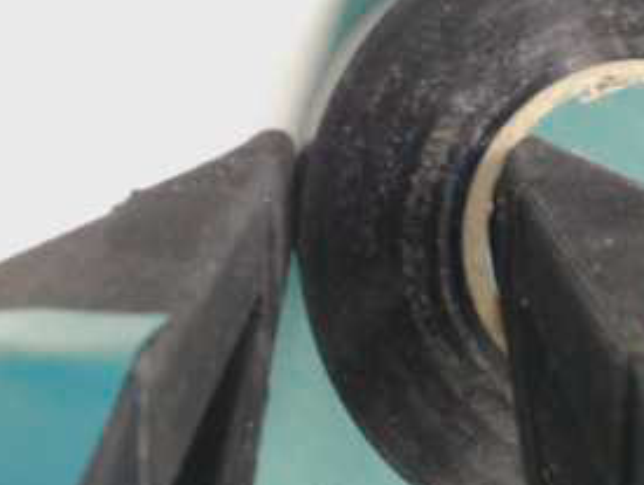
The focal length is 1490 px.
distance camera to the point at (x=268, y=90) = 8.2 in.
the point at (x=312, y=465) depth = 8.6 in.
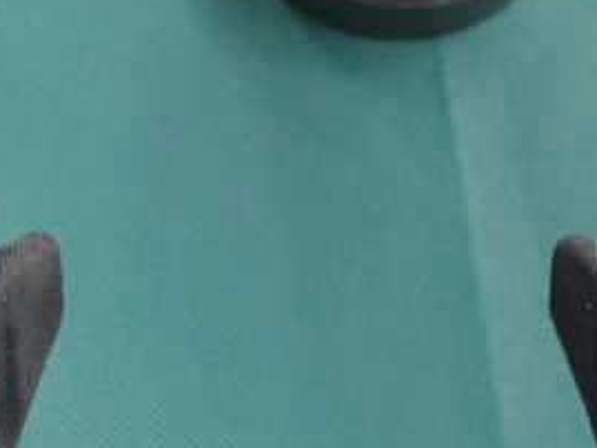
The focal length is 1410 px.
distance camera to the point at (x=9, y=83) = 11.4 in.
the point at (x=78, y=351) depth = 10.9 in.
